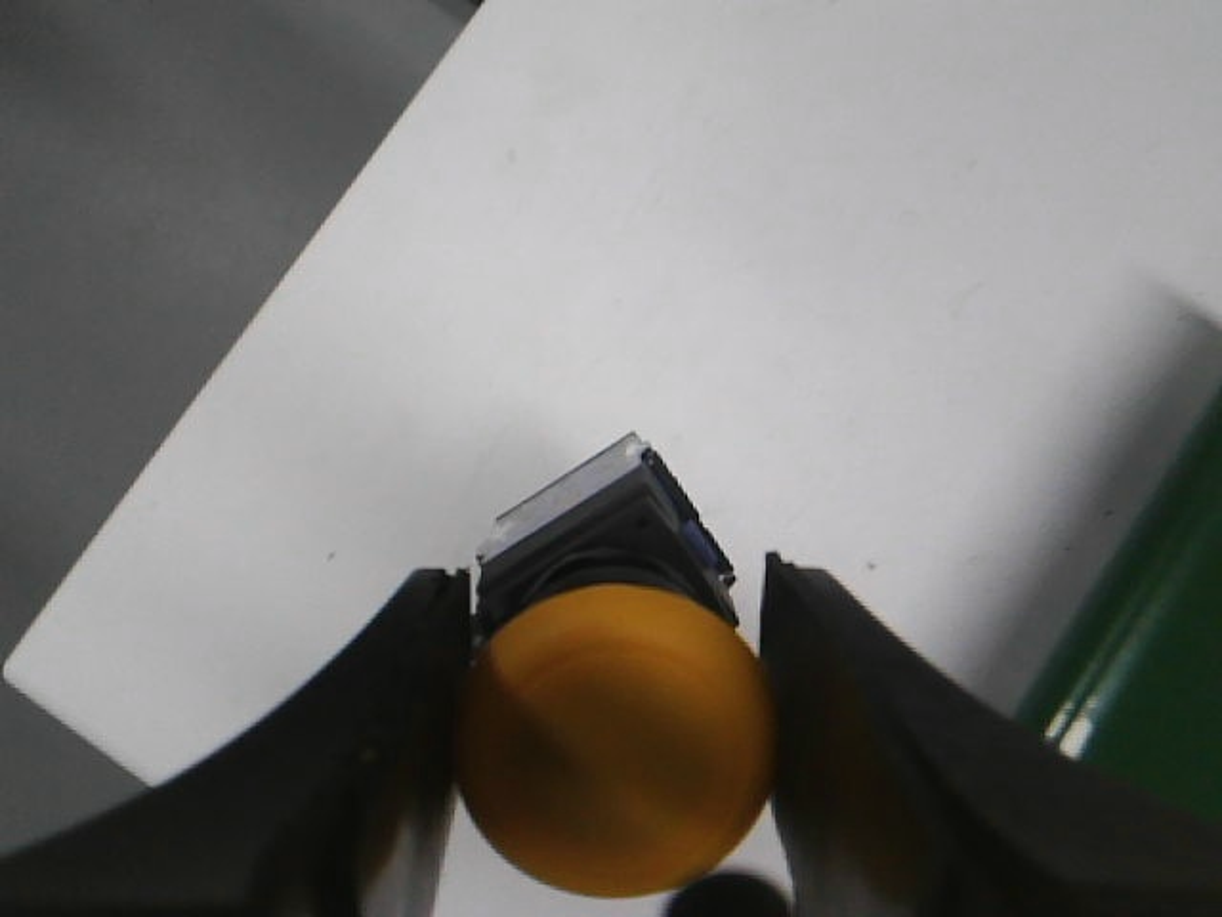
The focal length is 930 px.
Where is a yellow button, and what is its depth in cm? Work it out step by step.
Location: (617, 725)
Opposite edges: (457, 740), (774, 740)
Size in pixels = 774 - 457 = 317 px
Actual size ≈ 3.6 cm
Depth = focal length × actual size / size in pixels = 930 × 3.6 / 317 = 10.6 cm
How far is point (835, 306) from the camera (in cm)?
29.8
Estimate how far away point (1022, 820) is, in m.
0.066
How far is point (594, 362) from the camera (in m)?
0.296
